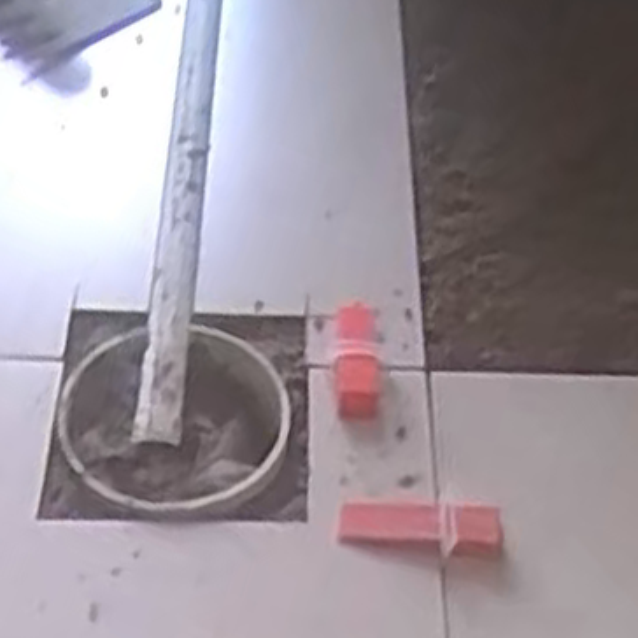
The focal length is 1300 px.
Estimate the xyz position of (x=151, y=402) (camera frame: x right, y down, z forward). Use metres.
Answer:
(-0.080, 0.040, 0.629)

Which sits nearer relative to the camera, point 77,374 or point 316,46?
point 77,374

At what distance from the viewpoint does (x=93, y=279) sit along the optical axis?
26.17 inches

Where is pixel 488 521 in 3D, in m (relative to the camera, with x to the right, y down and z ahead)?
(0.077, 0.091, 0.589)

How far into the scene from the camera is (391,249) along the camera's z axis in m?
1.182

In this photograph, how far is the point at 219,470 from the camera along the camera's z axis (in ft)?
2.054

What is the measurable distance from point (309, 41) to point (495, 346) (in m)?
0.519

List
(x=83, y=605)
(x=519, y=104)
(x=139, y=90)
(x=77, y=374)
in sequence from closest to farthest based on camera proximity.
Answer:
(x=83, y=605), (x=77, y=374), (x=139, y=90), (x=519, y=104)

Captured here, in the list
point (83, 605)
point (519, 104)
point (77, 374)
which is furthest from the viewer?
point (519, 104)

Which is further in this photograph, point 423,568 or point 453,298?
point 453,298

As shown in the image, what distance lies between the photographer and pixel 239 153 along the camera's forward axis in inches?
52.37

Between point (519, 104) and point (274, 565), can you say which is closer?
point (274, 565)

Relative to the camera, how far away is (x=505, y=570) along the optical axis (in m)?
0.585

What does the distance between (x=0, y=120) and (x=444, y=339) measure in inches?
11.35

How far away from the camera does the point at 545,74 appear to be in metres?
0.929

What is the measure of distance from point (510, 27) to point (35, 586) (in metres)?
0.498

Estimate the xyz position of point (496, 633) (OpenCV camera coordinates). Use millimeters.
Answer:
(77, 136, 566)

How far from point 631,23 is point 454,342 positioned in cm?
28.2

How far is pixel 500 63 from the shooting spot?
924 millimetres

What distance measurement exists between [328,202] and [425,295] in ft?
1.743

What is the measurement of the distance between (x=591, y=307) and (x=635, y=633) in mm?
196

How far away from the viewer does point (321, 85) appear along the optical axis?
1.119 meters

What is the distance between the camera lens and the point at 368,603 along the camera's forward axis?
0.572m
